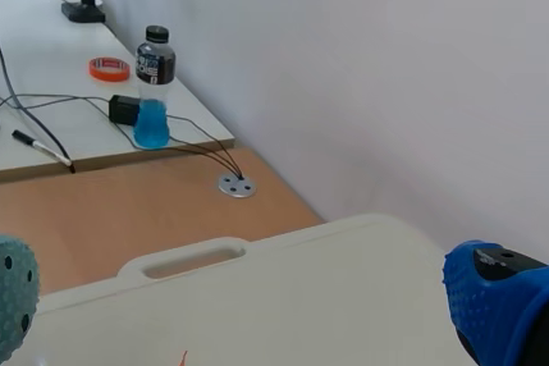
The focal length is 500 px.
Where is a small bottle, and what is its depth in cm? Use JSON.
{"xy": [156, 56], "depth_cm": 85.1}
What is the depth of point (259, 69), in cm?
97.7
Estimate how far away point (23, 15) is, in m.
1.284
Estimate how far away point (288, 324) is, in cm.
43.9
